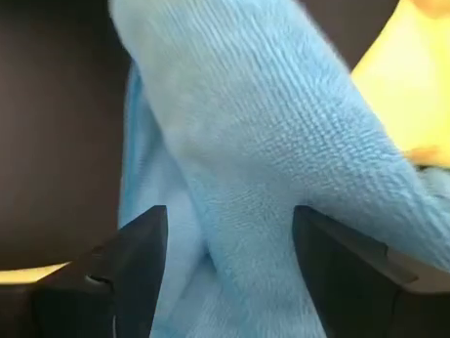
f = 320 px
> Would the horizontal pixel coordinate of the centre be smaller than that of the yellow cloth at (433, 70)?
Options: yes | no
yes
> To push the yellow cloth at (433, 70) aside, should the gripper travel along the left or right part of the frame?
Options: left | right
right
